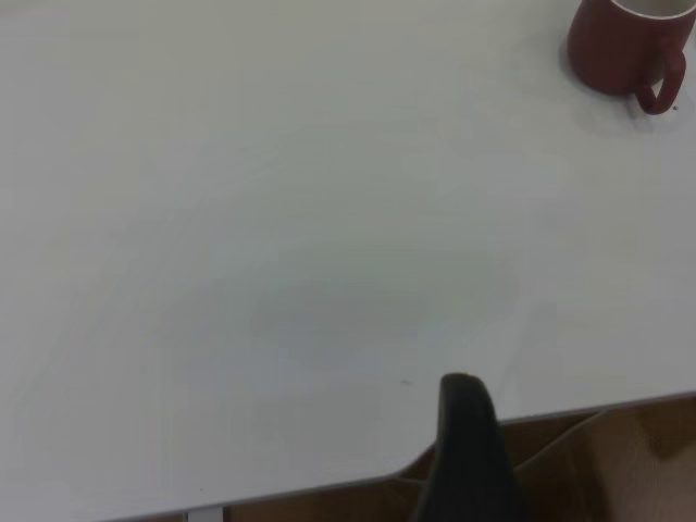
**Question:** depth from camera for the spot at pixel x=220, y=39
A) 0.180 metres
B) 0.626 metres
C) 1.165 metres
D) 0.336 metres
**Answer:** B

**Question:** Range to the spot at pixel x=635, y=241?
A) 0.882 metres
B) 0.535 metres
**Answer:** B

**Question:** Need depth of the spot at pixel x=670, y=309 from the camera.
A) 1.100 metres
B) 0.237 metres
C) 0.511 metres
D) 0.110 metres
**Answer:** C

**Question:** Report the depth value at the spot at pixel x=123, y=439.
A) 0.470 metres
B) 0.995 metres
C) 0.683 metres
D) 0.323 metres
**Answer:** A

